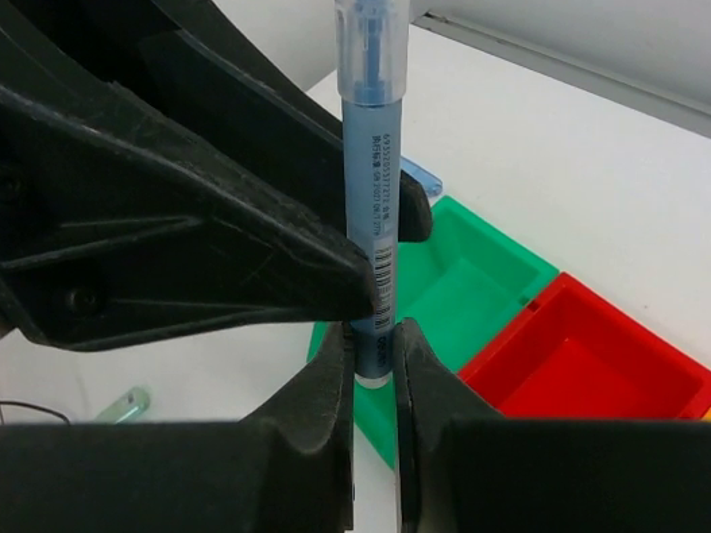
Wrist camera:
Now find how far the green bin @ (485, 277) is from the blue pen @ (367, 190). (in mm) 381 mm
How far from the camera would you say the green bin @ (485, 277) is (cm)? 46.8 cm
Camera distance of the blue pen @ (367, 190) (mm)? 104 mm
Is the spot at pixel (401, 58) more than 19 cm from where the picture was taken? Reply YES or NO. NO
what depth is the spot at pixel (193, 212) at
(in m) 0.101 m
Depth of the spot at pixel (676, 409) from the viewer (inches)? 13.2 in
